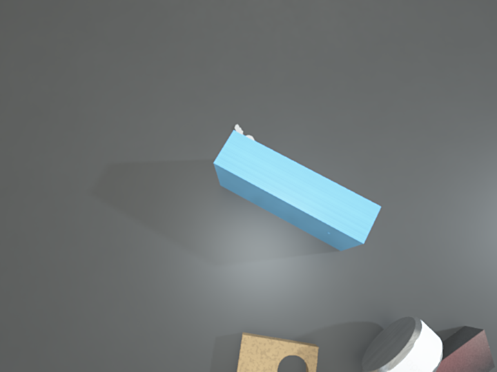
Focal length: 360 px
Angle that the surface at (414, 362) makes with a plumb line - 89°
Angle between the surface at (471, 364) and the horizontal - 34°
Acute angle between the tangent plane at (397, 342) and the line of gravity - 0°
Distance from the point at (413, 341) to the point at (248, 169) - 236 millimetres
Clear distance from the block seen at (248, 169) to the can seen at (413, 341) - 96 millimetres
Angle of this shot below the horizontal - 75°
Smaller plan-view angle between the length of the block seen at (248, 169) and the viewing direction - 60°
